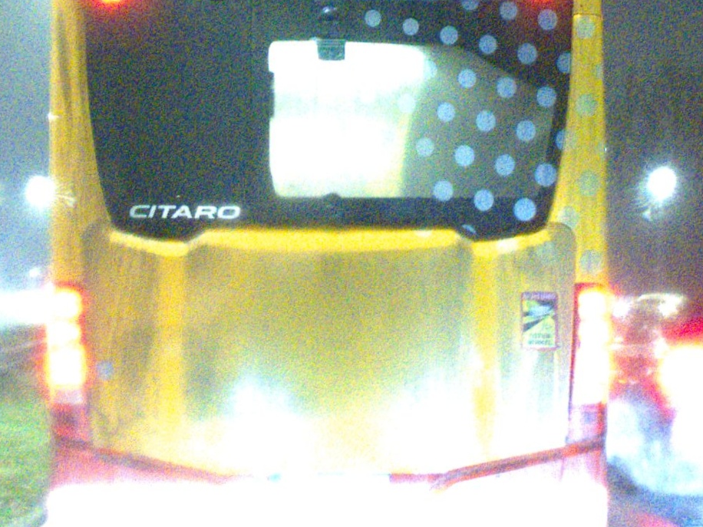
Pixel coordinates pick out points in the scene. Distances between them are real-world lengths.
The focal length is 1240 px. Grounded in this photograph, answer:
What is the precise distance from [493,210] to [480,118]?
1.27 ft

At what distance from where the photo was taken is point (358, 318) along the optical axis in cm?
538

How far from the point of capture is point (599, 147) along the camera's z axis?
214 inches

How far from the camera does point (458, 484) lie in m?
5.35

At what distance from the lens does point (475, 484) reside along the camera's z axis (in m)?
5.37

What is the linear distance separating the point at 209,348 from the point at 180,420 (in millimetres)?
321

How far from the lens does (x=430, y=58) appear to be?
17.7 ft

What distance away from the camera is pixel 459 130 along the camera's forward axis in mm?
5404

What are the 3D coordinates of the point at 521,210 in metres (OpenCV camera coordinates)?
(0.74, -0.22, 5.40)

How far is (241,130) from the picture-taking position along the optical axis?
5356 millimetres

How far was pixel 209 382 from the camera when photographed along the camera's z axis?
5.34m

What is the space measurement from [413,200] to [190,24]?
1205 millimetres

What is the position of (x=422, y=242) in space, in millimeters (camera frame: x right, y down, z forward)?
(310, -85, 5395)

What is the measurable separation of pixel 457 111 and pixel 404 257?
66cm

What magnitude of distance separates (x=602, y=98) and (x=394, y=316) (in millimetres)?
1294

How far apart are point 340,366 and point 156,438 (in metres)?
0.84

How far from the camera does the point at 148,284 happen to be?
535 cm

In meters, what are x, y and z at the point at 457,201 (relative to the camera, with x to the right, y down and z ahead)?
(0.47, -0.26, 5.44)
